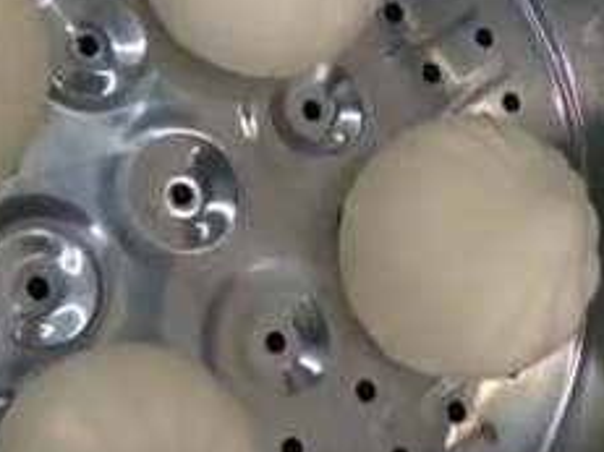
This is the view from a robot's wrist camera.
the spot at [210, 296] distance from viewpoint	0.245m
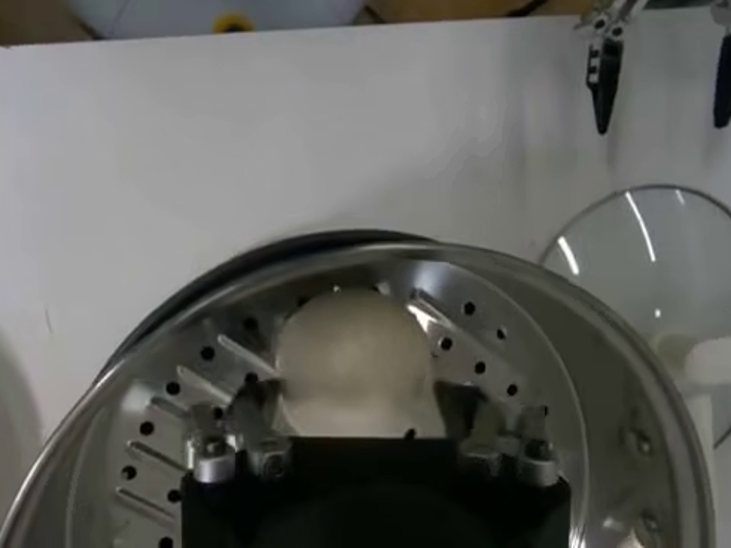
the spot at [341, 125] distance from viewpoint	0.379m
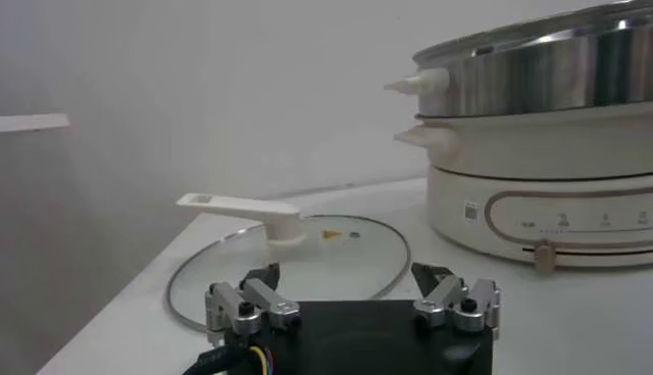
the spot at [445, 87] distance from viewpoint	0.329m
